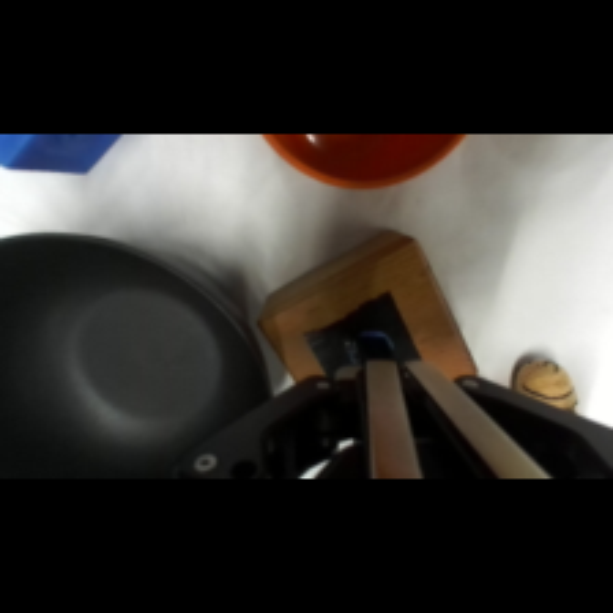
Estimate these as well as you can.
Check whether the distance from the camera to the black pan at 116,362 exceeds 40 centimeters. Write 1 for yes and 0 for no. 0
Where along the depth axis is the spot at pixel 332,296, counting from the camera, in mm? 162 millimeters
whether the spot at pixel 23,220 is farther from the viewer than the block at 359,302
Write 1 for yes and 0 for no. 1
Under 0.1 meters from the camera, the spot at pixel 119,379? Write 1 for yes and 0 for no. 0
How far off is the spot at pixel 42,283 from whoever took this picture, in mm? 173 millimeters
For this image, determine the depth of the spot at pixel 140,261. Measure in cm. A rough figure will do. 17 centimeters
